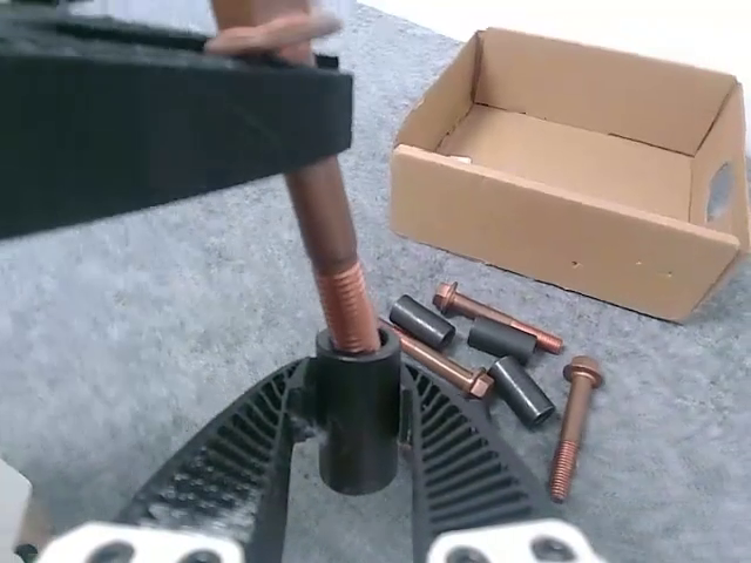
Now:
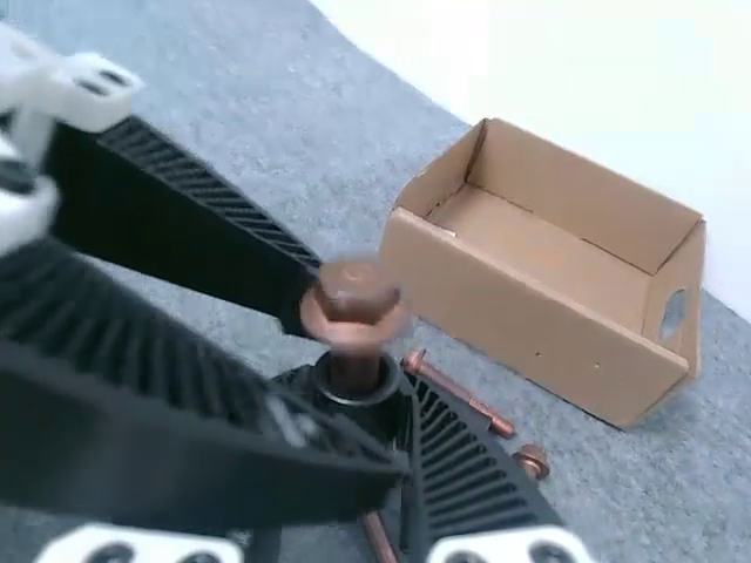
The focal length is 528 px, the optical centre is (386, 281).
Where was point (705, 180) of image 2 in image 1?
[733, 39]
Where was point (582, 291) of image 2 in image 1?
[617, 189]
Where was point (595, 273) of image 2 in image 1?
[629, 168]
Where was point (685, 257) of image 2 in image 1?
[725, 127]
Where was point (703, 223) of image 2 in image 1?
[738, 85]
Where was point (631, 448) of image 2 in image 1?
[693, 341]
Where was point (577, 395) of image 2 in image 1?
[625, 298]
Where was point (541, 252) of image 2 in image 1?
[566, 159]
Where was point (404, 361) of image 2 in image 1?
[437, 297]
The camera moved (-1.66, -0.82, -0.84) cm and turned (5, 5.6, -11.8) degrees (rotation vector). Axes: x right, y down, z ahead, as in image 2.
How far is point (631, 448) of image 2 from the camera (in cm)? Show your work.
Match in image 1: (693, 341)
Lens distortion: small
Without the rotation = (693, 341) rotated by (-5, -5.6, 11.8) degrees = (610, 439)
Disparity in x = 610 - 631 = -21 px
Pixels from centre = 610 - 386 = 224 px
Depth = (focal length · move right - pixels from centre · move ahead) / disparity = (528 · (-1.66) - 224 · (-0.84)) / (-21) = (-876.48 - (-188.16)) / (-21) = -688.32 / (-21) = 32.8 cm
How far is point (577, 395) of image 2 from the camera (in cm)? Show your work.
Match in image 1: (625, 298)
Lens distortion: small
Without the rotation = (625, 298) rotated by (-5, -5.6, 11.8) degrees = (555, 385)
Disparity in x = 555 - 577 = -22 px
Pixels from centre = 555 - 386 = 169 px
Depth = (focal length · move right - pixels from centre · move ahead) / disparity = (528 · (-1.66) - 169 · (-0.84)) / (-22) = (-876.48 - (-141.96)) / (-22) = -734.52 / (-22) = 33.4 cm
